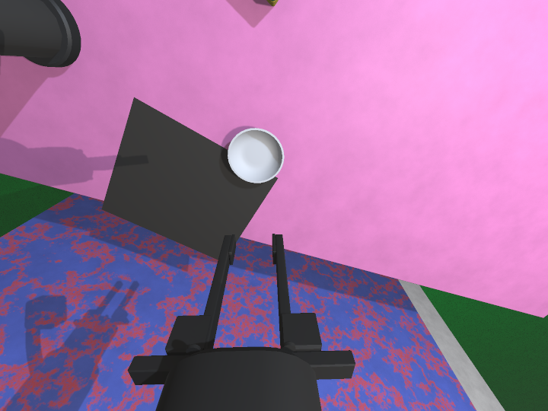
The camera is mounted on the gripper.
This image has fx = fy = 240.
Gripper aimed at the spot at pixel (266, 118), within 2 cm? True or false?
False.

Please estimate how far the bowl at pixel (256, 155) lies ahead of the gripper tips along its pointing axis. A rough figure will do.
Roughly 26 cm.

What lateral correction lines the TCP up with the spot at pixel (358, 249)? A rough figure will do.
Right: 20 cm.

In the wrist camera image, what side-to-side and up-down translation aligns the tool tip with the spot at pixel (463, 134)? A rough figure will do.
Right: 33 cm, up: 2 cm.

